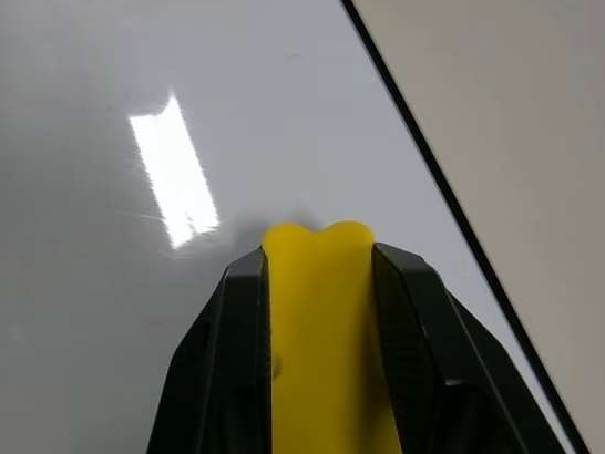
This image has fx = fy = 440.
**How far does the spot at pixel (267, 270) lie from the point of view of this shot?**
3.5 in.

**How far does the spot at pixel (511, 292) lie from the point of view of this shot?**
5.1 in.

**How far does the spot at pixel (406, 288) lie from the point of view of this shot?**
3.0 in.

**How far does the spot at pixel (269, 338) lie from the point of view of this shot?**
3.0 in.

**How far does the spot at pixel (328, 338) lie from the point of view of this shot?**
3.5 in.

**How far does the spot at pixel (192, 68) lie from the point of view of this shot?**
4.9 in.

